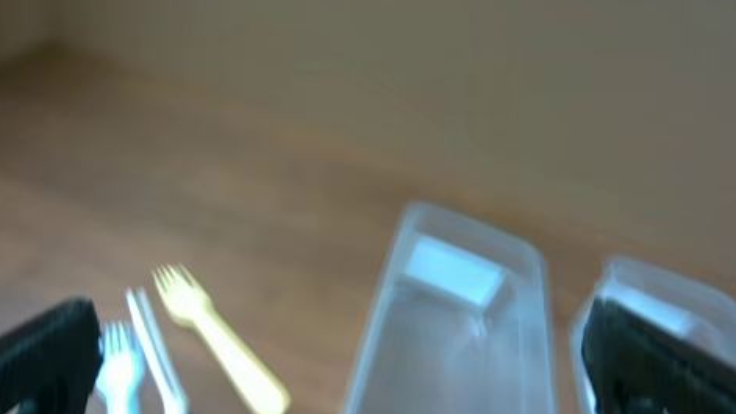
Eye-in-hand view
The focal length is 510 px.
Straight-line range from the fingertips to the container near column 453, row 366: 41.6 centimetres.
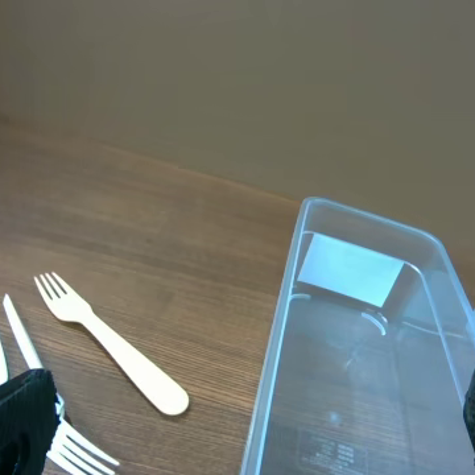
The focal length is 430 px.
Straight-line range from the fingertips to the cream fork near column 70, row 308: 27.8 centimetres.
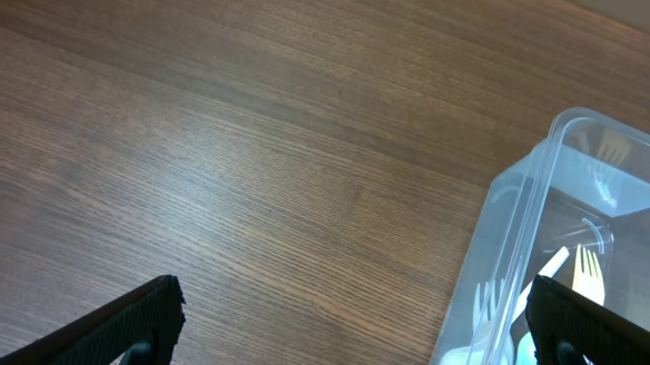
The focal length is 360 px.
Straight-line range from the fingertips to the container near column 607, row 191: 25.9 centimetres.
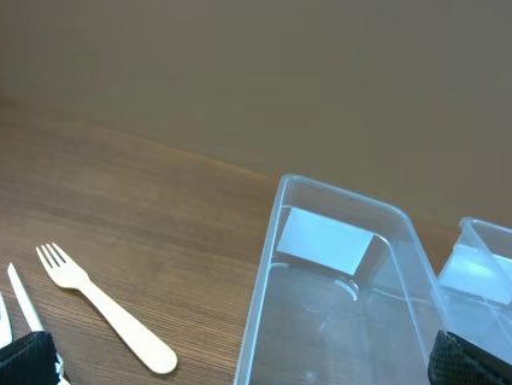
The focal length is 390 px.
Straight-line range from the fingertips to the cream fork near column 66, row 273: 28.1 centimetres.
